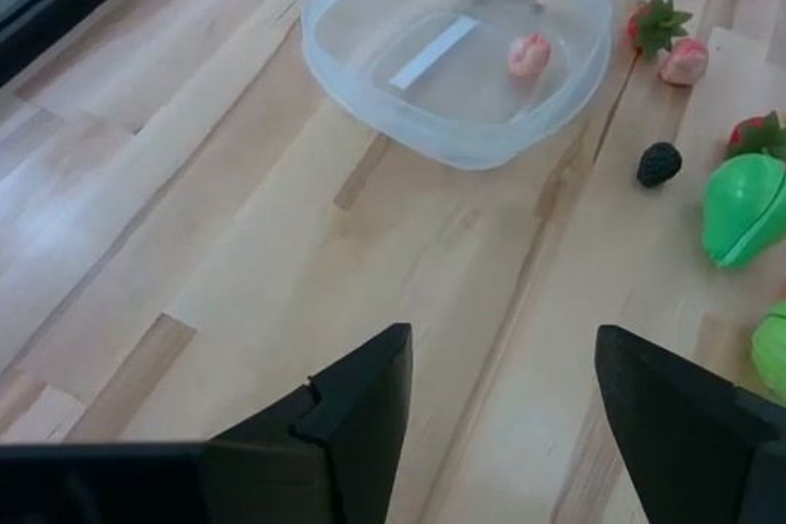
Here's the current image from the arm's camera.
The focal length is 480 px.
Suppose someone at the camera is told the blackberry is leftward of the tupperware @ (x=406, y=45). Were they told the truth?
Answer: no
Suppose the image is a map with north at the bottom. Is the blackberry north of the tupperware?
Answer: yes
After spinning the image a full circle, would the blackberry lie right or left of centre?
Answer: right
